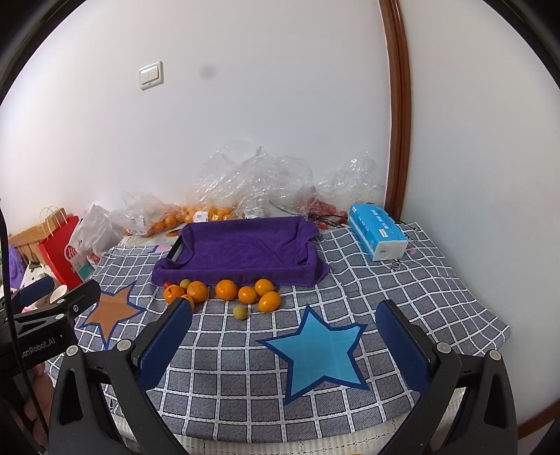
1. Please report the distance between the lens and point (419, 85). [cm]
42.5 cm
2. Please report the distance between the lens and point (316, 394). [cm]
22.6 cm
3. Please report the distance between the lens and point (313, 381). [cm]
24.3 cm
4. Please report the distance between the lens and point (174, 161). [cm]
61.4 cm
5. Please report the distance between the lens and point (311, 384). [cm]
23.9 cm
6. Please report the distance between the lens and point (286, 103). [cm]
55.2 cm
